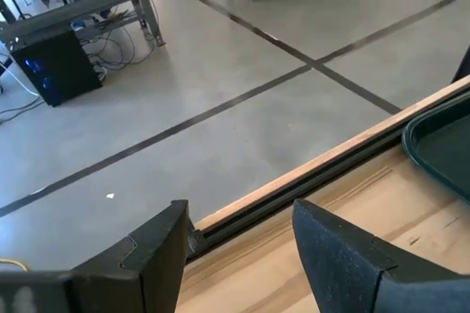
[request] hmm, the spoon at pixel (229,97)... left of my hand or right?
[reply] I can't tell, because I don't see any spoon.
[request] Robot self-check: advance 10 centimetres in gripper direction; still short of the tray at pixel (466,134)? Reply YES or NO.
[reply] YES
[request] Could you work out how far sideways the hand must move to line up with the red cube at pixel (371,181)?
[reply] I don't see any red cube in this image.
